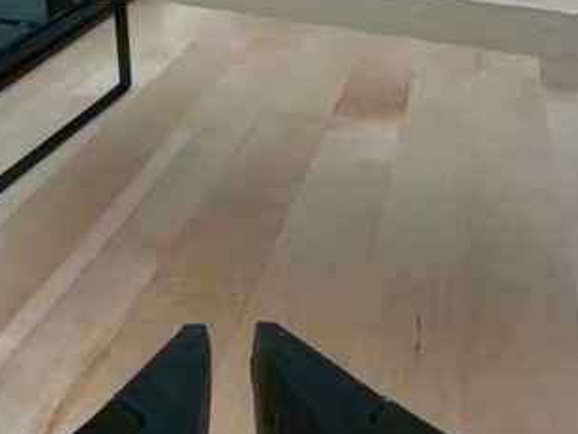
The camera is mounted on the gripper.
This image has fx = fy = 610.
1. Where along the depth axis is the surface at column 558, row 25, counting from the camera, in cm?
about 17 cm
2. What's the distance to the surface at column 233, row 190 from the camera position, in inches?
about 14 in
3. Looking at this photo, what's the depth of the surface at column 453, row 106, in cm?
about 47 cm
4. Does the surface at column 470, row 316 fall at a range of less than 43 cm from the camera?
yes
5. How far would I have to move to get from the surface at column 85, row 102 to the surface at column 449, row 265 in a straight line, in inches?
about 11 in
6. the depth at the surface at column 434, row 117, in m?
about 0.45 m
